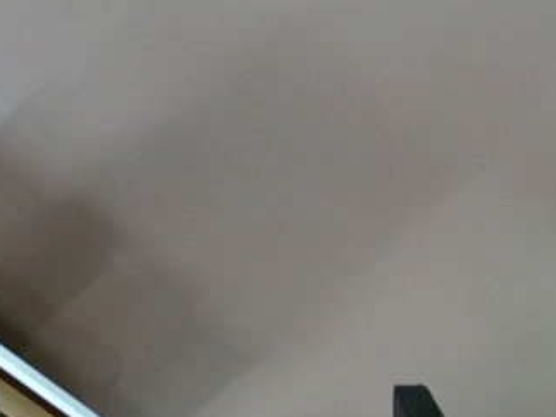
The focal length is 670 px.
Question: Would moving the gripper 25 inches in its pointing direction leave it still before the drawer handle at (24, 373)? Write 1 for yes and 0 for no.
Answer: 0

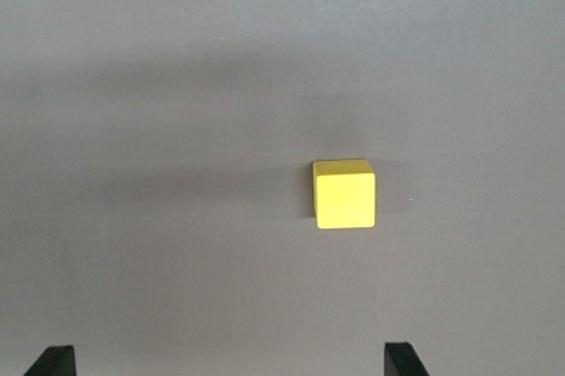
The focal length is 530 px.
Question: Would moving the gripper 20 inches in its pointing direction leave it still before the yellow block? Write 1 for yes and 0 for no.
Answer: 0

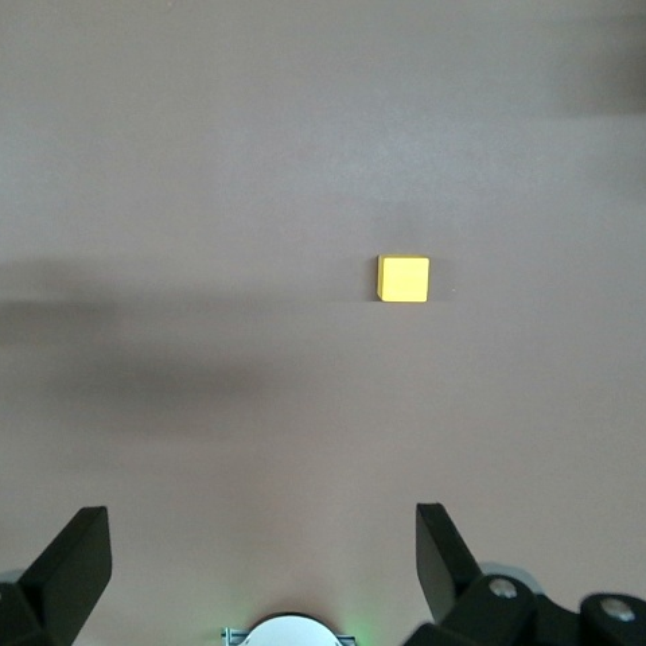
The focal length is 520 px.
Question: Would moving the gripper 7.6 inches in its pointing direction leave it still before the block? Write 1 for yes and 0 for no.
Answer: 1

